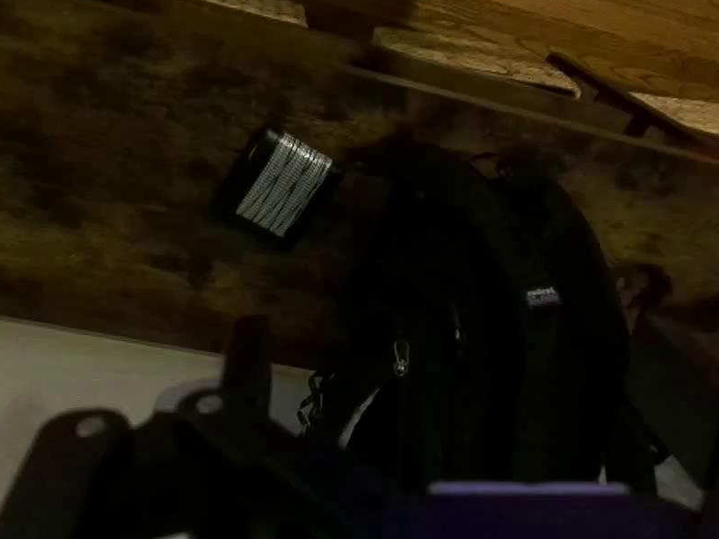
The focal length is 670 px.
From where this photo was taken, how far away is the spot at pixel (233,3) in cm? Reply in plain English. Answer: Close to 106.2 cm.
Estimate the camera's range to the spot at pixel (44,416). I need it in cm. Reply in plain English. Answer: It's roughly 65.1 cm from the lens.
what depth is the spot at pixel (391,82) at
I need it in cm. Reply in plain English. Answer: I'd say 64.3 cm.
Can you tell how far the spot at pixel (49,215) is from the camera in cm? Reply in plain English. Answer: Estimated at 67.4 cm.
